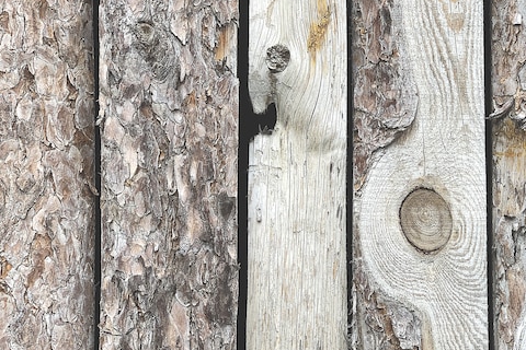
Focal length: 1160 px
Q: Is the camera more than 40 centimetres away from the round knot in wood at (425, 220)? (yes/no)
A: Yes.
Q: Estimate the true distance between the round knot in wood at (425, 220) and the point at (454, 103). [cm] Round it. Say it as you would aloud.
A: Ten centimetres.
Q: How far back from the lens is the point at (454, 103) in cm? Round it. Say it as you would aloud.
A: Ninety-seven centimetres.
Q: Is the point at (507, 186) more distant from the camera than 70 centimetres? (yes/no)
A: Yes.
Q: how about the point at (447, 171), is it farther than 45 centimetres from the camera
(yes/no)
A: Yes.
